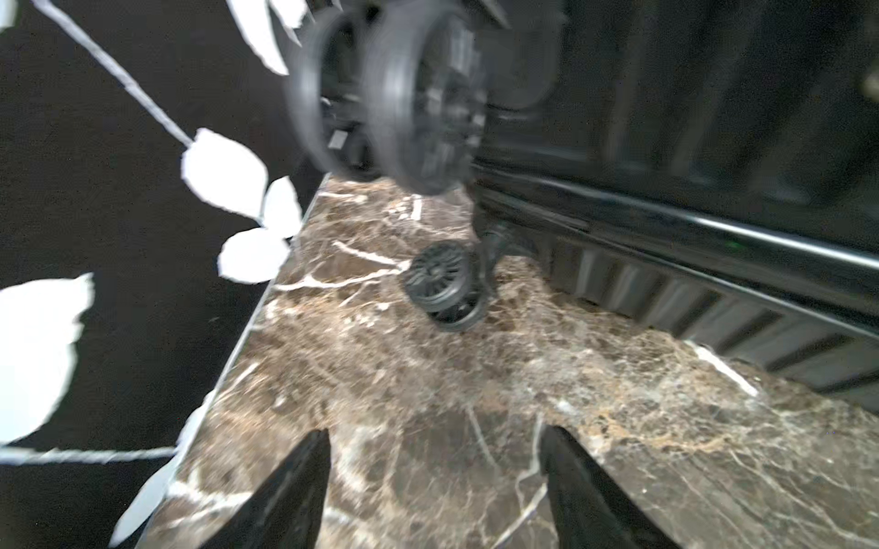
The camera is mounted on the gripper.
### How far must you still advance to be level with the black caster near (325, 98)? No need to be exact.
Roughly 0.06 m.

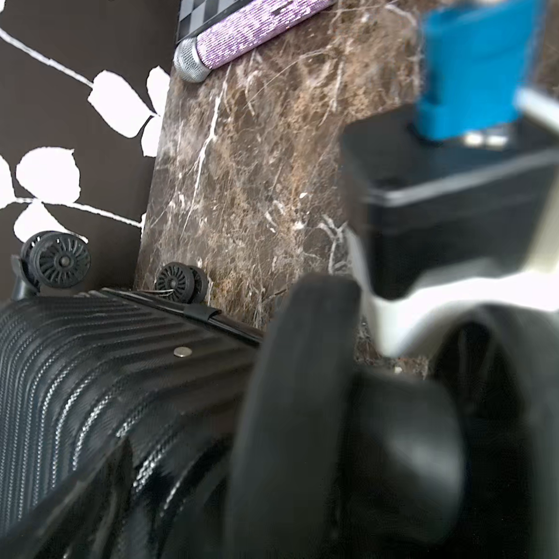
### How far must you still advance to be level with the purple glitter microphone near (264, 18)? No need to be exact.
Roughly 0.37 m.

